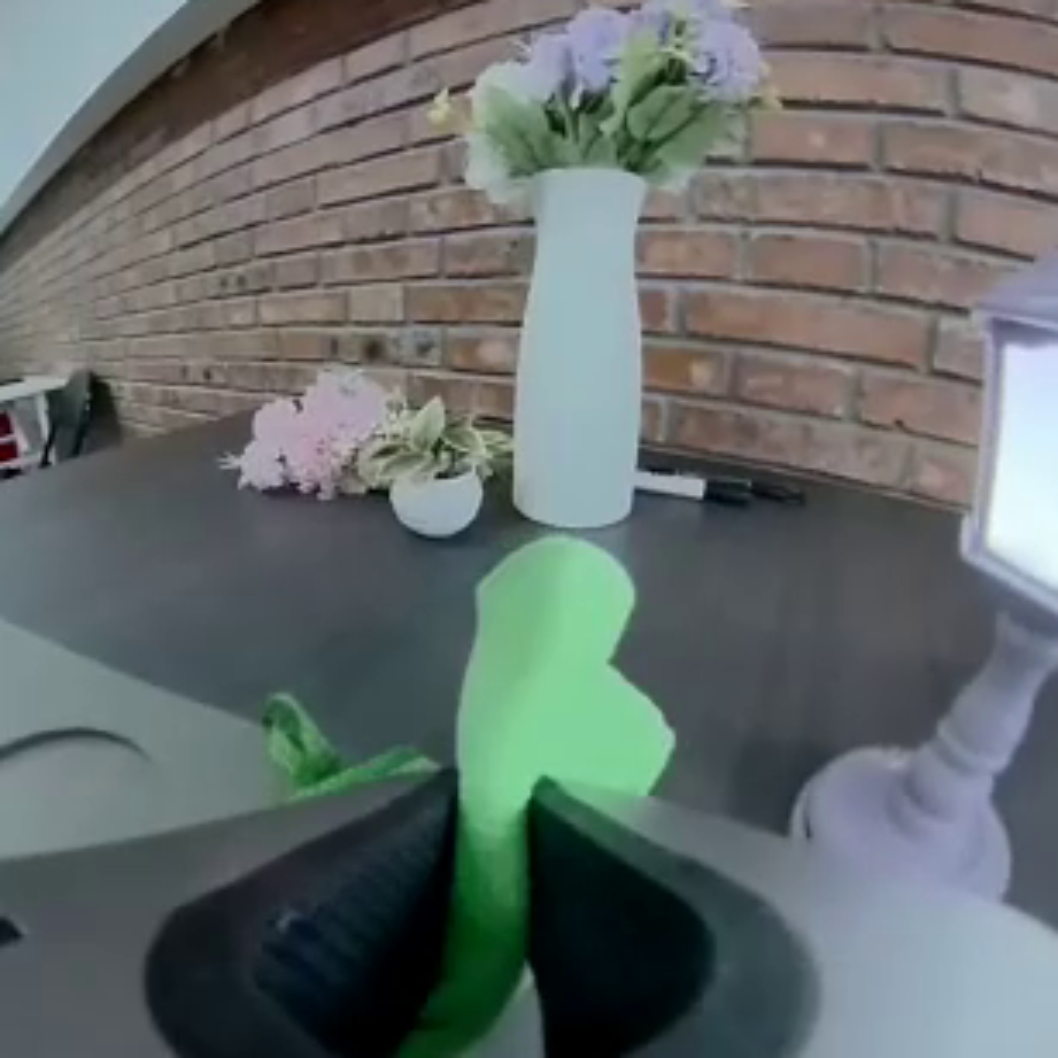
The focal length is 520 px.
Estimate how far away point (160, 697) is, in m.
0.134
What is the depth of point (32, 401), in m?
1.464
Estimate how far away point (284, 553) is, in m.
0.331
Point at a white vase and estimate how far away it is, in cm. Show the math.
Location: (577, 394)
Opposite edges: (522, 348), (640, 350)
Apparent size = √((640 - 522)² + (350 - 348)²) = 118 px
Physical size ≈ 7.8 cm
Depth = focal length · physical size / apparent size = 520 · 7.8 / 118 = 34.4 cm
